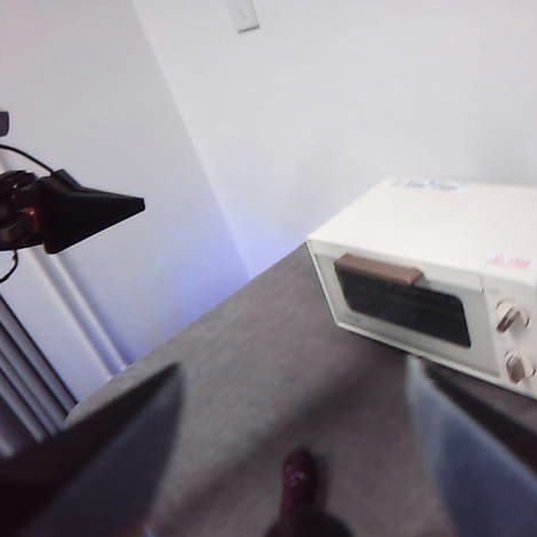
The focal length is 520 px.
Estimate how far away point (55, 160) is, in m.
1.395
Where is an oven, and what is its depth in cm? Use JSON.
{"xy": [464, 288], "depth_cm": 59.9}
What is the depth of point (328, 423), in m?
0.728
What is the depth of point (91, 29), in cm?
133.2
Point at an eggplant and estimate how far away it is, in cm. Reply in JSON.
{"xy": [296, 469], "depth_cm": 63.6}
